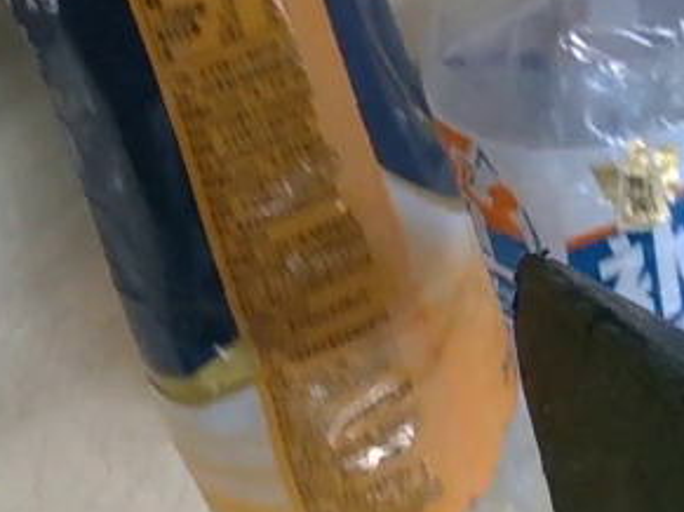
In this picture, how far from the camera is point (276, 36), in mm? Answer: I'd say 129 millimeters.
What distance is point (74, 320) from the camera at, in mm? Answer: 197 millimeters or so.
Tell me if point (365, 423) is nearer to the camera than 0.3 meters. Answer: yes
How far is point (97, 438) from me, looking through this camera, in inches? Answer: Estimated at 8.3 inches.
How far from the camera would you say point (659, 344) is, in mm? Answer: Around 110 millimeters.
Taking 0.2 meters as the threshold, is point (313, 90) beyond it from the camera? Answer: no
